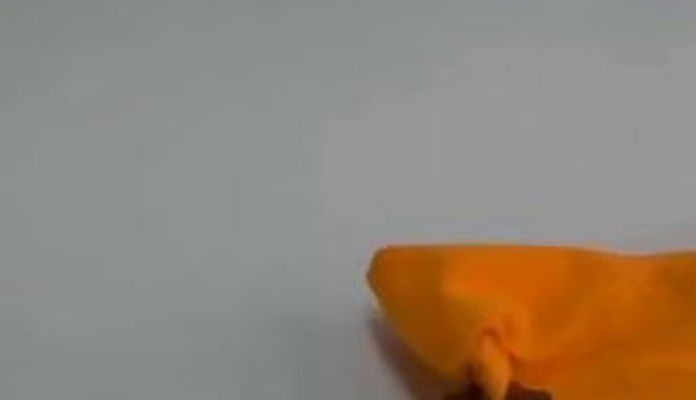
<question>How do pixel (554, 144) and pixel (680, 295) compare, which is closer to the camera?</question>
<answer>pixel (680, 295)</answer>
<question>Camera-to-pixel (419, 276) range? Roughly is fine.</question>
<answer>268 millimeters</answer>
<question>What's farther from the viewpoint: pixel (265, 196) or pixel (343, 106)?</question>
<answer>pixel (343, 106)</answer>
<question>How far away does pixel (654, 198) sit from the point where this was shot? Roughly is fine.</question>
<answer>349 millimeters</answer>
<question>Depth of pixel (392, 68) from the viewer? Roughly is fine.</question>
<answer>426 millimeters</answer>
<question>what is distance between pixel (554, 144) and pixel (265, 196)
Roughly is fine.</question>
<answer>164 millimeters</answer>
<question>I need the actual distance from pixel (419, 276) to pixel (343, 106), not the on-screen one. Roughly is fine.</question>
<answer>149 millimeters</answer>
